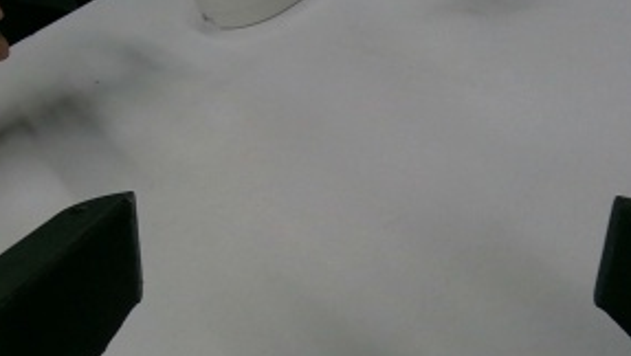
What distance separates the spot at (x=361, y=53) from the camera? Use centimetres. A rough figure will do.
31 cm.
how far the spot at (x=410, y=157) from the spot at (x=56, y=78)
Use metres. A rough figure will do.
0.34 m.
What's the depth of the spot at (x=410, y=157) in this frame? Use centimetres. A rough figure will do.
24 cm.
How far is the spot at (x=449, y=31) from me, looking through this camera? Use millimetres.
301 mm.
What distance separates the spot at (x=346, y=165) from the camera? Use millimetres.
248 mm.
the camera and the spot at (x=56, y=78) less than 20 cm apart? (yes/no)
No.
